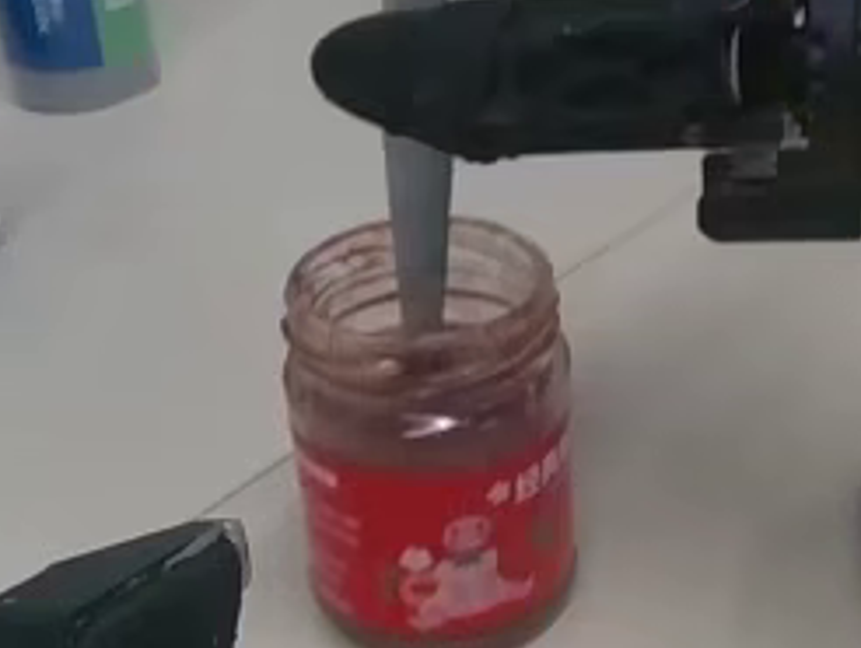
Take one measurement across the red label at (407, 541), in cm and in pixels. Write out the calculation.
Real size ≈ 5.2 cm
Edges: (314, 548), (572, 530)
Apparent size = √((572 − 314)² + (548 − 530)²) = 259 px
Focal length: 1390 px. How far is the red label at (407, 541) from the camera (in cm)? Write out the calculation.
Depth = focal length × real size / apparent size = 1390 × 5.2 / 259 = 27.9 cm
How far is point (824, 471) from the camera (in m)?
0.35
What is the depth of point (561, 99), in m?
0.23
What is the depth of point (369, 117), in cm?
25.1
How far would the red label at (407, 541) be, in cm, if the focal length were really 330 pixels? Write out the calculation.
Depth = focal length × real size / apparent size = 330 × 5.2 / 259 = 6.6 cm
